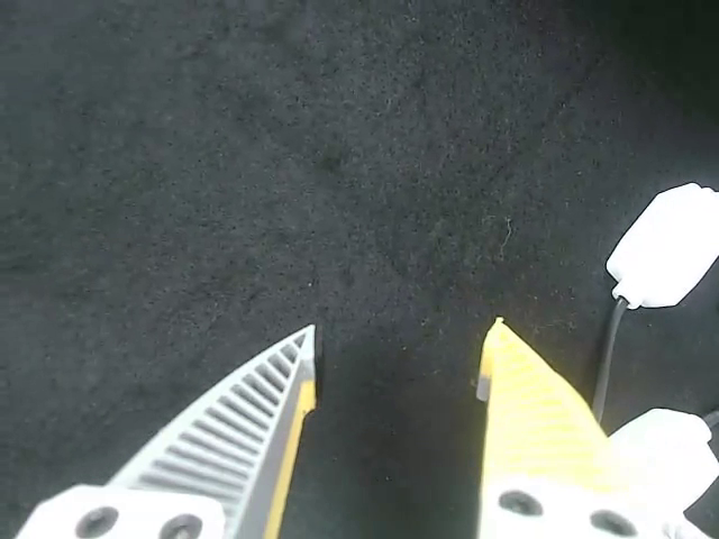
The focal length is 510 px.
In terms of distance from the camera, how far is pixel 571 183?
0.220 m

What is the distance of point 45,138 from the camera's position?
17.1 centimetres

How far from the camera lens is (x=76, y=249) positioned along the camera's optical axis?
0.548 feet

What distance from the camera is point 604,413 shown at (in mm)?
204

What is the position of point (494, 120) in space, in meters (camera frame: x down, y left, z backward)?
(-0.060, -0.062, -0.216)

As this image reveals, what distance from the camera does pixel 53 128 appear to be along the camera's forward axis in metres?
0.172

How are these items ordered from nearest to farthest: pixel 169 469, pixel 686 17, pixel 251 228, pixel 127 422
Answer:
pixel 169 469
pixel 127 422
pixel 251 228
pixel 686 17

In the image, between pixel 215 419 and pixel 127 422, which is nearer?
pixel 215 419

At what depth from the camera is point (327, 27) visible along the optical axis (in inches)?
8.04

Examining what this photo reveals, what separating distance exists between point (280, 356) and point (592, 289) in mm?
150

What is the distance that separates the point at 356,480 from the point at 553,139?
16.0 centimetres

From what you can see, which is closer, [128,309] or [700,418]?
[128,309]

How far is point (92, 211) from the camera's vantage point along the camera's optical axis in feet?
0.559

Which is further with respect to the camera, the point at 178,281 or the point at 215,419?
the point at 178,281

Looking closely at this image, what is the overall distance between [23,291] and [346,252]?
0.348 feet

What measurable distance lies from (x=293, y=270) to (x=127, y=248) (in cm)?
5.6

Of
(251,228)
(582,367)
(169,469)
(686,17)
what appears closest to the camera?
(169,469)

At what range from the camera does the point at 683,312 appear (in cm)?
22.2

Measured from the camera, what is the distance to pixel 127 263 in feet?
0.558

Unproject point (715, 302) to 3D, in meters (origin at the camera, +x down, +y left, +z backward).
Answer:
(0.018, -0.163, -0.227)

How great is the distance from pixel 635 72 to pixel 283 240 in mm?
186

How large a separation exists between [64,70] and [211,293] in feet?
0.302

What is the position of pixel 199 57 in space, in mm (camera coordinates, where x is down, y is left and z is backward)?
(-75, 54, -189)
